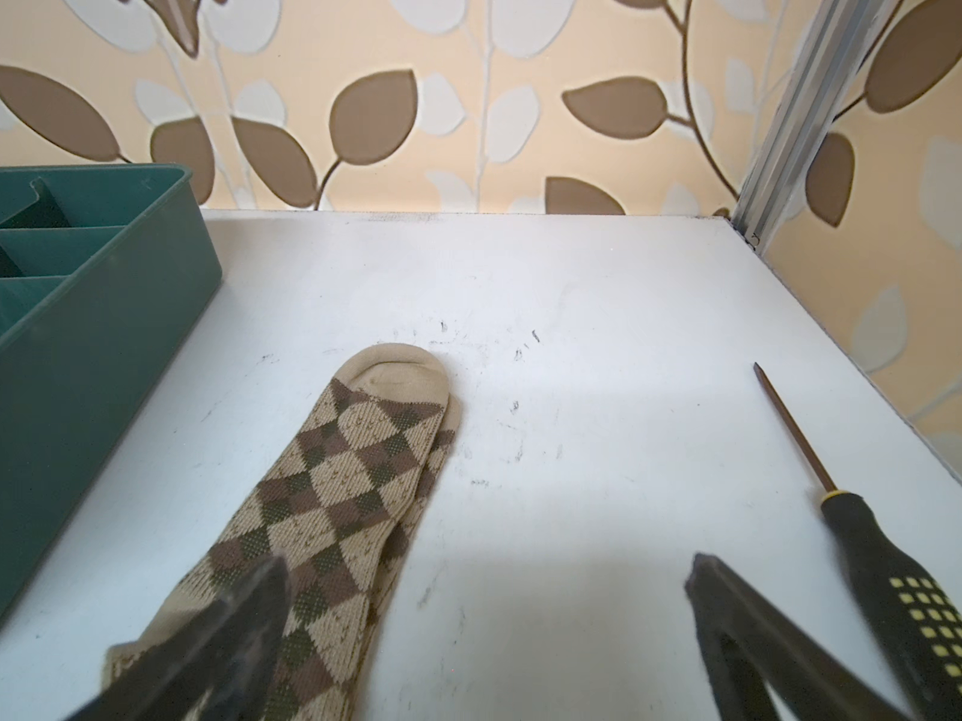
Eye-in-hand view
(1) After rotating the image a quarter turn to the right, would the screwdriver seen at 897,593 sit above or below the tan-and-brown argyle sock seen at 335,493? Return JSON.
Solution: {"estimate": "below"}
(2) Should a rope on the tan-and-brown argyle sock seen at 335,493 be pulled rightwards to centre it in the frame? Return JSON.
Solution: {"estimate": "yes"}
(3) Hooking the screwdriver seen at 897,593 and towing it leftward across the picture would take it which way, toward the centre or away from the centre? Return JSON.
Solution: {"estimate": "toward the centre"}
(4) To shove the green divided tray seen at 54,349 toward the middle of the image, which side of it do you press on, right or left? Return JSON.
Solution: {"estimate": "left"}
